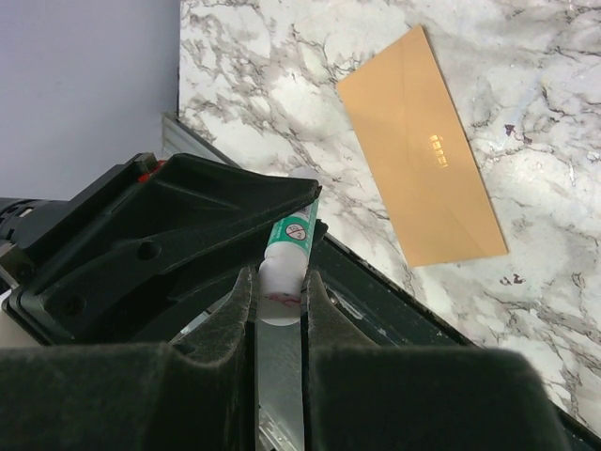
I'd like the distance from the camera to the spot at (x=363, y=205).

0.44 m

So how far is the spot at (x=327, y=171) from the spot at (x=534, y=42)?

0.25 m

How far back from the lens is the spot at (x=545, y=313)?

0.33 m

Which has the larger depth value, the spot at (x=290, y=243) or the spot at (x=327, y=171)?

the spot at (x=327, y=171)

